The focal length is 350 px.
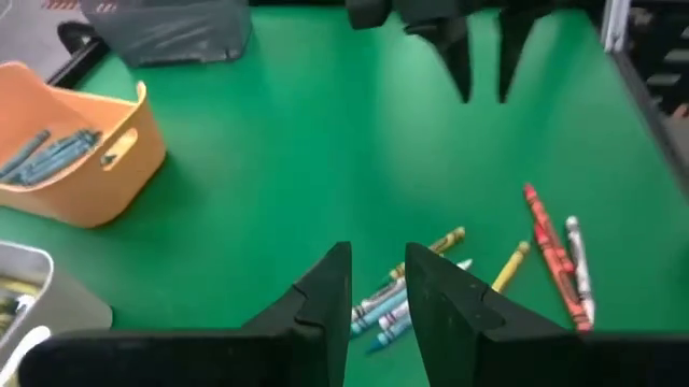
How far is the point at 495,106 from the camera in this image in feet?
1.32

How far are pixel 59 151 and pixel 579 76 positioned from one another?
24.22 inches

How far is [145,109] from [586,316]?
1.358 ft

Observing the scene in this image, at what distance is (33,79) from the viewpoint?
1.234 feet

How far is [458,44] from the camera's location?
0.26 m

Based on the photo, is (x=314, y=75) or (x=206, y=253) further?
(x=314, y=75)

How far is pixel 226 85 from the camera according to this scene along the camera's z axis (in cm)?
46.0

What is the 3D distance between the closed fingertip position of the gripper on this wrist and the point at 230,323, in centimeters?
20.7

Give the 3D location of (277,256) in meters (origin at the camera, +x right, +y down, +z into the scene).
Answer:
(-0.061, 0.052, 0.304)

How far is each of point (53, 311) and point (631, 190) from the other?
1.543 ft

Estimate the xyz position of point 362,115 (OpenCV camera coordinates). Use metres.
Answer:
(0.017, -0.095, 0.407)

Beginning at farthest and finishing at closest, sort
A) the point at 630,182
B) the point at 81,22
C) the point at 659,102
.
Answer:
the point at 659,102
the point at 81,22
the point at 630,182

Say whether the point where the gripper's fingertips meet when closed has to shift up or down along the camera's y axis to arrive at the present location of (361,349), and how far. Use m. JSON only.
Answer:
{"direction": "down", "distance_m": 0.093}

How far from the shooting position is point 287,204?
1.105 feet

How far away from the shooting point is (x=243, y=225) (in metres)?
0.33

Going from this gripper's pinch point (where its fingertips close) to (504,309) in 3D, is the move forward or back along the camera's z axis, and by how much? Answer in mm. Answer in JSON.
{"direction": "back", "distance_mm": 45}

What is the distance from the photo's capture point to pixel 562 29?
1.618ft

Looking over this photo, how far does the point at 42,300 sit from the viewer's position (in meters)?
0.21

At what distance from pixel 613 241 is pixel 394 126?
0.23 m

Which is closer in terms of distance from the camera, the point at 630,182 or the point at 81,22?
the point at 630,182

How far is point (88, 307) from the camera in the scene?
0.25 m

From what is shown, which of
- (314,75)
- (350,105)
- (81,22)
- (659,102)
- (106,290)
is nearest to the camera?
(106,290)

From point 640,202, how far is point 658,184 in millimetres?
33

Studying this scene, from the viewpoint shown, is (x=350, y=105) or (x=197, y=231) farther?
(x=350, y=105)

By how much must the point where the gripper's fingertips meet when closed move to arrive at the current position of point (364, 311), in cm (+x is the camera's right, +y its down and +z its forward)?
(0.3, 6.8, 15.5)

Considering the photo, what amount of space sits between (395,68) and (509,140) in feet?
0.58

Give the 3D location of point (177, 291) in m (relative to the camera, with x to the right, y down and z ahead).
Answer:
(-0.142, 0.080, 0.290)
